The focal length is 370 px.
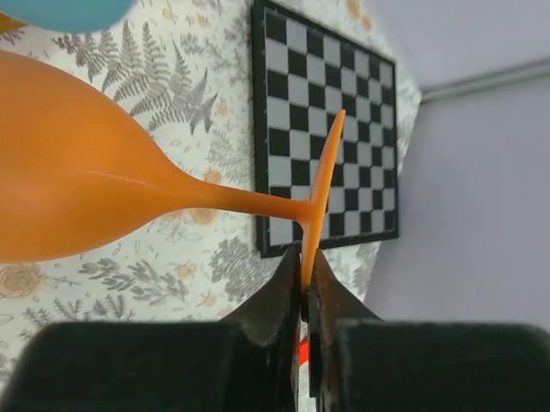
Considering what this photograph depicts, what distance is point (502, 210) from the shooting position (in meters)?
0.538

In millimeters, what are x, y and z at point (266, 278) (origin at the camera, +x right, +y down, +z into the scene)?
(-9, 91, 469)

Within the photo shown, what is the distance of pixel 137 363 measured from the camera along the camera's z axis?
3.3 cm

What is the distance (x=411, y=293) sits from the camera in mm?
575

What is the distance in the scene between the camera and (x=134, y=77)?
1.205ft

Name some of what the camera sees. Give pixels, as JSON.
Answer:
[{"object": "orange wine glass", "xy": [41, 172]}]

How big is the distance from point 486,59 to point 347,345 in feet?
2.482

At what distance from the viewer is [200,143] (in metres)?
0.413

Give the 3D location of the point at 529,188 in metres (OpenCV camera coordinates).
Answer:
(0.382, -0.027, 0.524)

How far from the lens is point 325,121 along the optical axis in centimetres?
51.7

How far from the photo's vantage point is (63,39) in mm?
329

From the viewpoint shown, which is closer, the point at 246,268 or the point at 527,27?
the point at 246,268

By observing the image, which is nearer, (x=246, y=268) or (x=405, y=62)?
(x=246, y=268)

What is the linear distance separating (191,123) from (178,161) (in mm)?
45

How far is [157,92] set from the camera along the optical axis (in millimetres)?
382

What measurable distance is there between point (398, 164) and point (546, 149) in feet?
0.749

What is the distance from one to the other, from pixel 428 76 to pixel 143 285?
2.129ft

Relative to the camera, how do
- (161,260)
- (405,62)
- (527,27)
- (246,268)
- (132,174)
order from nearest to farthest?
(132,174)
(161,260)
(246,268)
(527,27)
(405,62)
